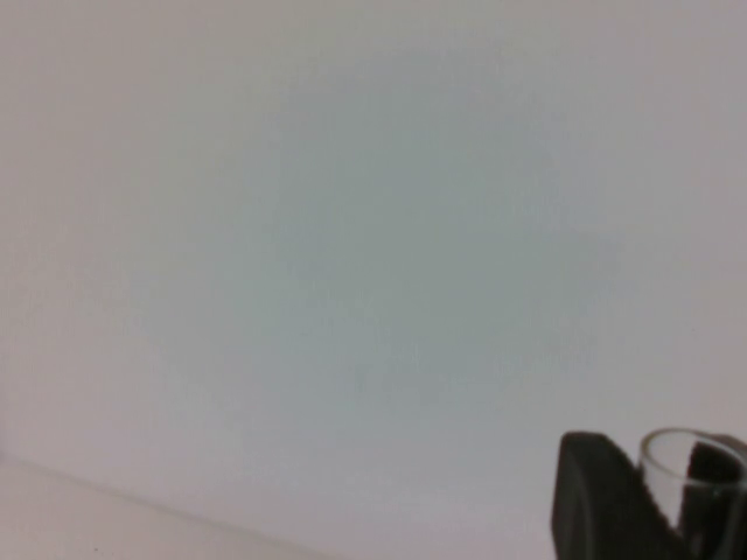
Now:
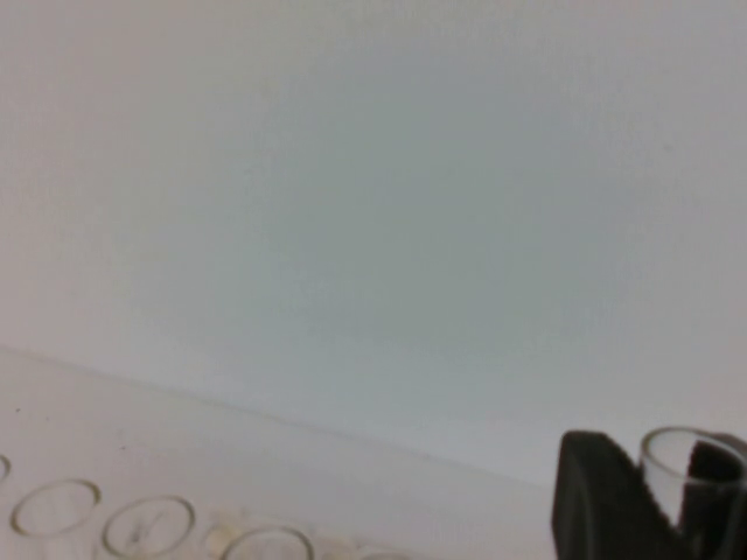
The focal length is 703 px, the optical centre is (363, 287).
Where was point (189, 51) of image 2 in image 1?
[247, 230]
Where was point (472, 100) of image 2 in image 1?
[501, 274]
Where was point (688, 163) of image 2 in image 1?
[712, 334]
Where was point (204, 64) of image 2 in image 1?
[260, 240]
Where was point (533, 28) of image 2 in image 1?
[554, 214]
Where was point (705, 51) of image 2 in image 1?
[718, 235]
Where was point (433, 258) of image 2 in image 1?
[474, 413]
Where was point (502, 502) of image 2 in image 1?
out of view
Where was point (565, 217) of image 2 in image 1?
[598, 380]
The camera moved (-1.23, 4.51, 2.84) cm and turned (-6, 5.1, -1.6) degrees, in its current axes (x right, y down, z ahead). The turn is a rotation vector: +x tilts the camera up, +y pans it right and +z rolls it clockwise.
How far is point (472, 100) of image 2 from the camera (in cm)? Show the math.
Match in image 1: (501, 274)
Lens distortion: small
Without the rotation = (501, 274) rotated by (6, -5.1, 1.6) degrees = (439, 204)
Shift in y = 204 - 100 = 104 px
Pixels from centre = 204 - 287 = -83 px
Depth = (focal length * move down - pixels from centre * move ahead) / shift = (703 * 4.51 - (-83) * 2.84) / 104 = (3170.53 - (-235.72)) / 104 = 3406.25 / 104 = 32.8 cm
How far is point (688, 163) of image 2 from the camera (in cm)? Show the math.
Match in image 1: (712, 334)
Lens distortion: small
Without the rotation = (712, 334) rotated by (6, -5.1, 1.6) degrees = (636, 268)
Shift in y = 268 - 163 = 105 px
Pixels from centre = 268 - 287 = -19 px
Depth = (focal length * move down - pixels from centre * move ahead) / shift = (703 * 4.51 - (-19) * 2.84) / 105 = (3170.53 - (-53.96)) / 105 = 3224.49 / 105 = 30.7 cm
